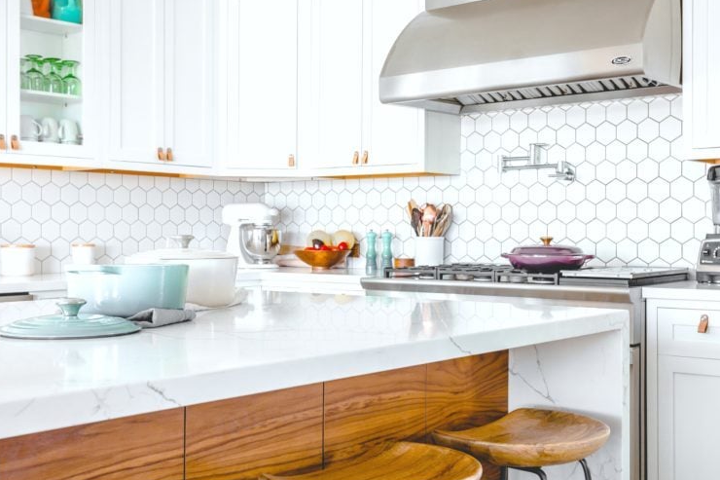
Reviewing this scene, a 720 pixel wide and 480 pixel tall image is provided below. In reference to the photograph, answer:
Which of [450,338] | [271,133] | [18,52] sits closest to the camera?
[450,338]

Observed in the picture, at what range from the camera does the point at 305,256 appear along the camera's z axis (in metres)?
4.35

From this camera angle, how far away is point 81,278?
5.43 ft

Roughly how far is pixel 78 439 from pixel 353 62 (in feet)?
10.1

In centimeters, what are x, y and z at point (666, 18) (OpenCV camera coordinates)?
(113, -81, 312)

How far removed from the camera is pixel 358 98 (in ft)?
13.5

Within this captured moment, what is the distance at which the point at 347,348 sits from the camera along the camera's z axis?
135cm

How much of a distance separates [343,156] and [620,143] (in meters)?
1.30

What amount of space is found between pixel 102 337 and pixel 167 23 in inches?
114

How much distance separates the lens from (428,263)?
13.5 feet

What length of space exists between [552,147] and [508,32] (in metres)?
0.65

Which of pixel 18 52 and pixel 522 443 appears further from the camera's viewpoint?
pixel 18 52

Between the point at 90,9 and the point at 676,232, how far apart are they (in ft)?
8.78

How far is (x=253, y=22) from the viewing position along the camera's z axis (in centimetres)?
433

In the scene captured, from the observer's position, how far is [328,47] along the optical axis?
13.9 ft

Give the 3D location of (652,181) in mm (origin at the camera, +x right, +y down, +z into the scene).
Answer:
(1220, -243, 3547)

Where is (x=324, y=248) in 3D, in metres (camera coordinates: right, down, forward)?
(-0.18, 0.04, 4.35)

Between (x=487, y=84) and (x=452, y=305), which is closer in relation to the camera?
(x=452, y=305)

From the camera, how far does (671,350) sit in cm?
294

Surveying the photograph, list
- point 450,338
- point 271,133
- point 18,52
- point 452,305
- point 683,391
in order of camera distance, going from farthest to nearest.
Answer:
point 271,133 > point 18,52 > point 683,391 > point 452,305 > point 450,338

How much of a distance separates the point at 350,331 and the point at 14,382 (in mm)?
632

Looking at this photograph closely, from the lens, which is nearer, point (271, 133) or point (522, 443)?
point (522, 443)

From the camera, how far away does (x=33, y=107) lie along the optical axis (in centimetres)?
365
